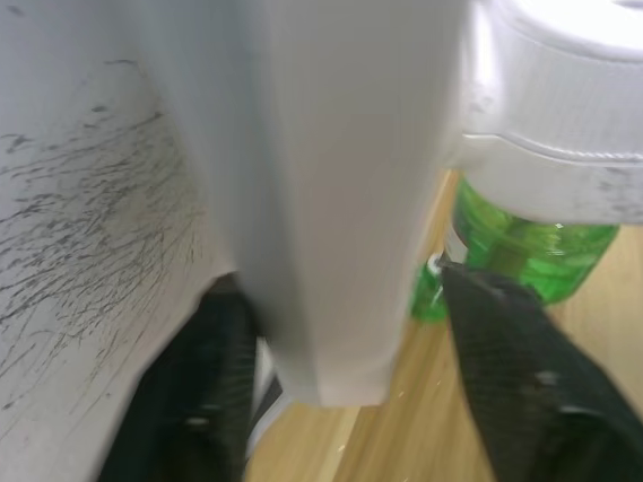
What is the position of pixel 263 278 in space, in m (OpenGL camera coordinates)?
(-0.010, -0.006, -0.076)

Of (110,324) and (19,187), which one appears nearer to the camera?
(19,187)

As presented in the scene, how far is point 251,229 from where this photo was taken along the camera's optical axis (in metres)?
0.067

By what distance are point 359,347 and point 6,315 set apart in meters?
0.066

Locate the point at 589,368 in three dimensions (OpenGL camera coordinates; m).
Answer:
(0.038, -0.018, -0.064)

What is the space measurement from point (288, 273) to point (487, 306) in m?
0.035

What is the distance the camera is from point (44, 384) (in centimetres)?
9.8

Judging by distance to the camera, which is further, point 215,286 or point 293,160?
point 215,286

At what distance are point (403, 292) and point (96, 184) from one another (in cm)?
6.2

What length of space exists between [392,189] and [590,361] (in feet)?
0.129

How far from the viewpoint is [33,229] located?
7.8 cm

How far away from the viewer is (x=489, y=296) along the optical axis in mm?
78

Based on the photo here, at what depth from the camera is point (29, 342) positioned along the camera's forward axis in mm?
89

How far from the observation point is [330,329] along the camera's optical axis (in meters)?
0.084

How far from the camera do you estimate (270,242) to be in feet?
0.225

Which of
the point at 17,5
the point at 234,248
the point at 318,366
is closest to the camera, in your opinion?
the point at 17,5

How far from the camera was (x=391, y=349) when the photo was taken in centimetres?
9.7
